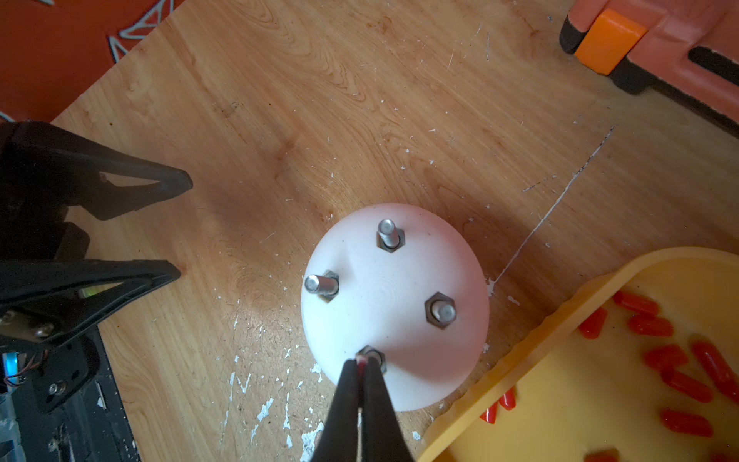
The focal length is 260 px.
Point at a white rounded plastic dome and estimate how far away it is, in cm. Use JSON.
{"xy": [375, 312], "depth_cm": 11.9}
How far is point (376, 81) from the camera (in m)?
0.293
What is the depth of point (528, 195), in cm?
23.2
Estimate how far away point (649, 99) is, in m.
0.230
